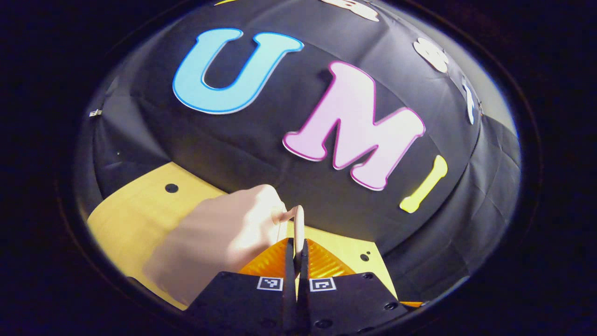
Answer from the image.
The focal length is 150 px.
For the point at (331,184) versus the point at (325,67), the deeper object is the point at (331,184).
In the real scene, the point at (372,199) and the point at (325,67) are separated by 460 millimetres, point to point.
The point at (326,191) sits 428 millimetres from the camera.
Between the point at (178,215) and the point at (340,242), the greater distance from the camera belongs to the point at (340,242).
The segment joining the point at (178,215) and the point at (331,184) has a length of 523 millimetres.
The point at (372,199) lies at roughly 443 millimetres from the camera.
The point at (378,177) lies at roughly 401 millimetres from the camera.
